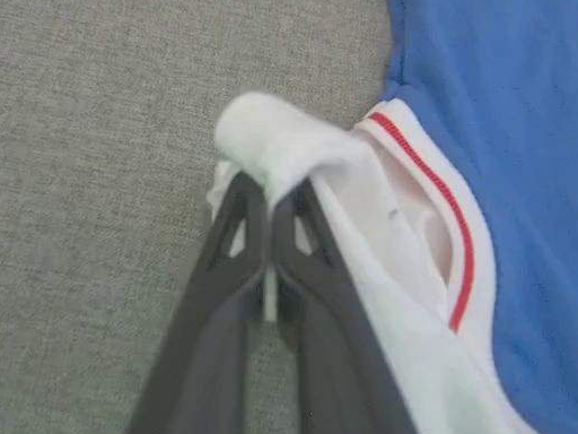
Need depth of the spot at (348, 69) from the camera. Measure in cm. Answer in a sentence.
The depth is 18.2cm.
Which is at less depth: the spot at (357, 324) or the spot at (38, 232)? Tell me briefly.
The spot at (357, 324), I think.
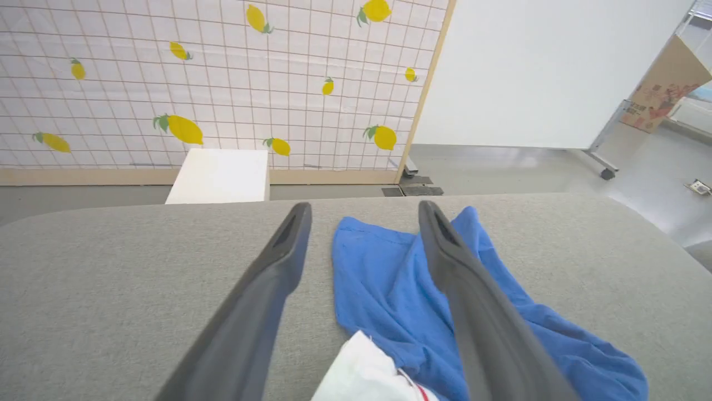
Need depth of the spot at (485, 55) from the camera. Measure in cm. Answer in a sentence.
The depth is 99.2cm.
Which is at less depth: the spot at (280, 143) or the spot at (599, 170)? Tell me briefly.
The spot at (280, 143), I think.
